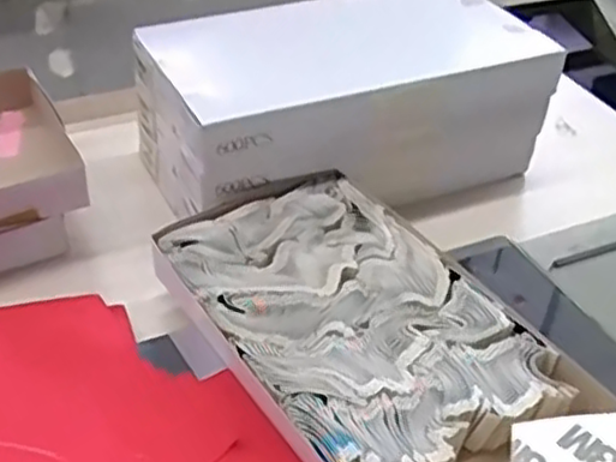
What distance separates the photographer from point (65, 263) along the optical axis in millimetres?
601

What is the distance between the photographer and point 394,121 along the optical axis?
60.4cm

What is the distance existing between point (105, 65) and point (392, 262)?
25.70 inches

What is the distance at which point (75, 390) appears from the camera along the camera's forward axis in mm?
449

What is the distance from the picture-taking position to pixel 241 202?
22.89 inches

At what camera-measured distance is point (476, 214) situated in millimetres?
690

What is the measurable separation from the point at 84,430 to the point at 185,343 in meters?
0.204

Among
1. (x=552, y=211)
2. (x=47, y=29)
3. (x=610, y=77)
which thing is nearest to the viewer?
(x=552, y=211)

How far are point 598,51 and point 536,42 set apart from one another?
681 mm

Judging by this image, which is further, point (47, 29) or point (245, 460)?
point (47, 29)

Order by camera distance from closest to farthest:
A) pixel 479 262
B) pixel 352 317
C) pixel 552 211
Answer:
pixel 352 317, pixel 479 262, pixel 552 211

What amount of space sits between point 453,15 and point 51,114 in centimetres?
36.5

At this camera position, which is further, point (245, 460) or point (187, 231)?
point (187, 231)

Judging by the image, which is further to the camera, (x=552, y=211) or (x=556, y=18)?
(x=556, y=18)

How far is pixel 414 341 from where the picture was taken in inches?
19.11

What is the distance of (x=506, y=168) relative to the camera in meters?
0.708

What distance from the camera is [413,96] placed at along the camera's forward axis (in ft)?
1.949

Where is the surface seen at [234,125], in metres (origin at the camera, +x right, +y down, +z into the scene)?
(-0.050, -0.072, 0.550)

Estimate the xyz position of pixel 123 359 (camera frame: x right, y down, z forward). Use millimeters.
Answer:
(-117, 81, 500)

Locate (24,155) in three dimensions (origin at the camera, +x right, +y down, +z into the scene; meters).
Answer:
(-0.221, -0.059, 0.621)

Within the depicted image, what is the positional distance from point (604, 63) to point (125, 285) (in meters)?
0.967

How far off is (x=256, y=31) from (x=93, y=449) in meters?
0.411

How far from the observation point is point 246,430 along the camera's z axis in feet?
1.505
